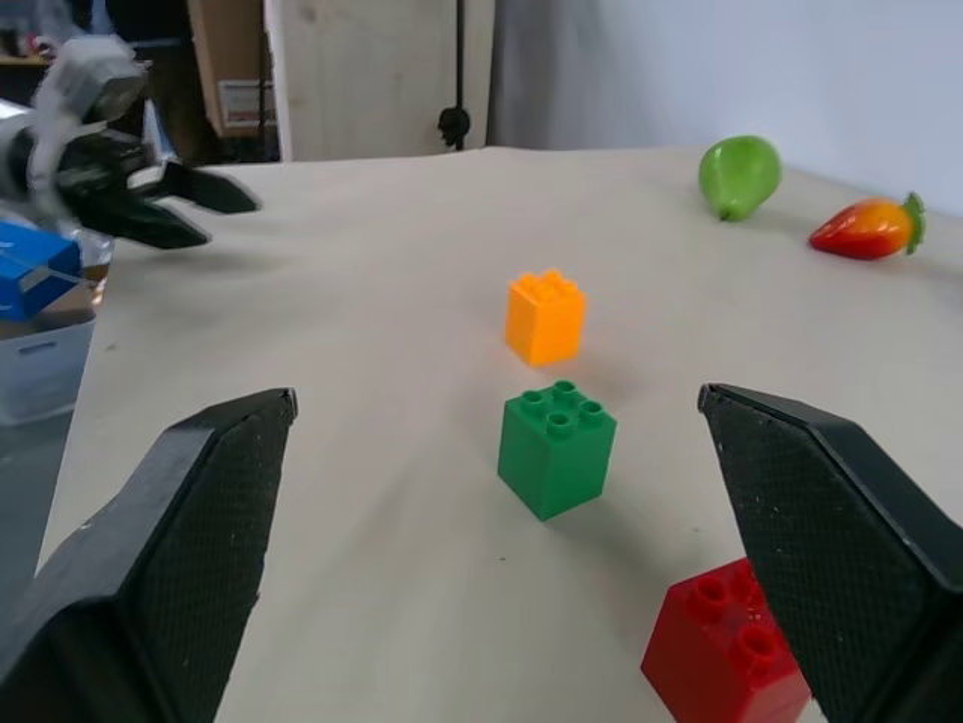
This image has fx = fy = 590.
- In a re-render with exponential distance fog, which would show stronger contrast, the orange cube at pixel (x=546, y=308) or the red cube at pixel (x=719, y=663)?
- the red cube
- Suppose a depth sensor read the orange cube at pixel (x=546, y=308) as exactly as far away as the red cube at pixel (x=719, y=663), and the reading for the red cube at pixel (x=719, y=663) was accurate. Was the reading for the orange cube at pixel (x=546, y=308) too high or too low?
- too low
- If you cut the photo vertically between the green cube at pixel (x=557, y=433) and the red cube at pixel (x=719, y=663), would the red cube at pixel (x=719, y=663) be on the right-hand piece?
- yes
- Two claims: the red cube at pixel (x=719, y=663) is to the left of the green cube at pixel (x=557, y=433), or the red cube at pixel (x=719, y=663) is to the right of the green cube at pixel (x=557, y=433), from the camera's view. Which direction appears in the false claim: right or left?
- left
